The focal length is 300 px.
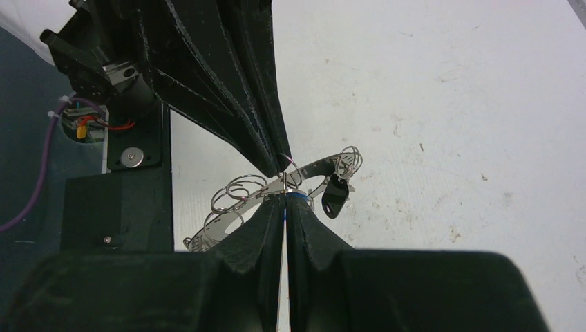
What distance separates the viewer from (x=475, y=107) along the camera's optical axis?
1.474 feet

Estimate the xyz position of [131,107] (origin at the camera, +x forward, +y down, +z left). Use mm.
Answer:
(387, -75, 207)

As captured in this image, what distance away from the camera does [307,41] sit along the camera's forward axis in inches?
18.99

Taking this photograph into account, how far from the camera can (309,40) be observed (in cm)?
48.3

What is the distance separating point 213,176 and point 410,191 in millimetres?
262

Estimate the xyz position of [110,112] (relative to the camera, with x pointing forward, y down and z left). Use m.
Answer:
(0.402, -0.072, 0.243)

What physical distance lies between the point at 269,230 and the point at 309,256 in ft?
0.098

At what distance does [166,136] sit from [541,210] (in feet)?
1.695

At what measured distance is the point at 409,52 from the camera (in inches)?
18.98

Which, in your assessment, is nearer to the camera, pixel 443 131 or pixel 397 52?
pixel 443 131

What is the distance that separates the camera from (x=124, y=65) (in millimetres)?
149

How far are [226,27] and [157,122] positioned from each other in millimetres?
329

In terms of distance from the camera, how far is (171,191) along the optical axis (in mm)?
387

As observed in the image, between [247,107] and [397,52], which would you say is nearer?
[247,107]

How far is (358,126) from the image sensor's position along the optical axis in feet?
1.412

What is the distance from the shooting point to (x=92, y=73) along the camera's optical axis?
29.8 centimetres
